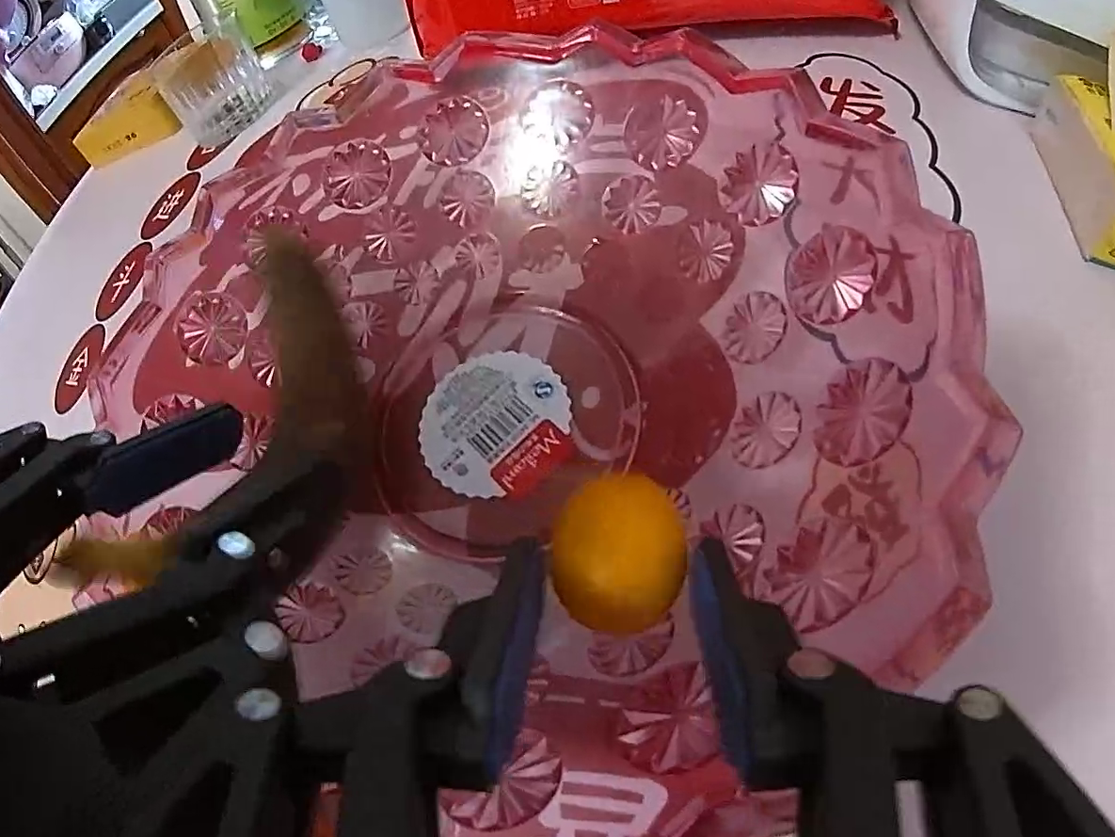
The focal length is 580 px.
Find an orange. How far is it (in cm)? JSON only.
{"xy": [617, 552], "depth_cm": 10.6}
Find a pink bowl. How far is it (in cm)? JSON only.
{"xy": [943, 340], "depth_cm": 11.8}
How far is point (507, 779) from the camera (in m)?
0.097
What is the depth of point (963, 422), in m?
0.105
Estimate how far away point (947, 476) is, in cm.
10.1
